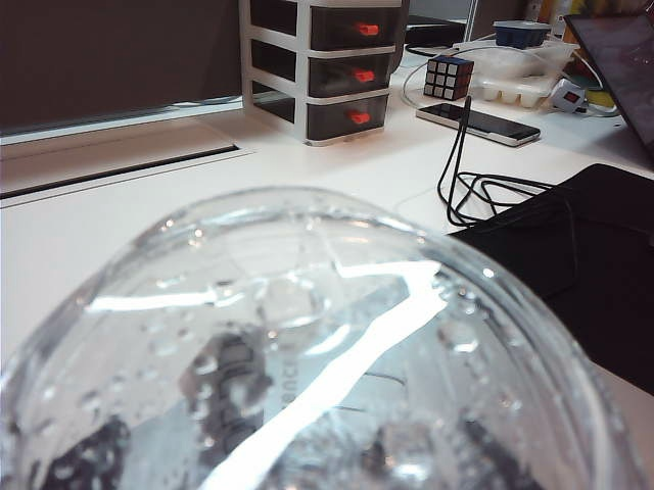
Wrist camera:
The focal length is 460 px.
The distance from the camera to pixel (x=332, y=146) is 56.2 centimeters.
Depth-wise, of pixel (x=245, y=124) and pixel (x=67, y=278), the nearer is pixel (x=67, y=278).
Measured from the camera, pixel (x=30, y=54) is 46.9 centimeters away.
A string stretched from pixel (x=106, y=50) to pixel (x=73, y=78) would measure 4.7 centimeters.
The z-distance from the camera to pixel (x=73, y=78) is 50.4 centimeters.
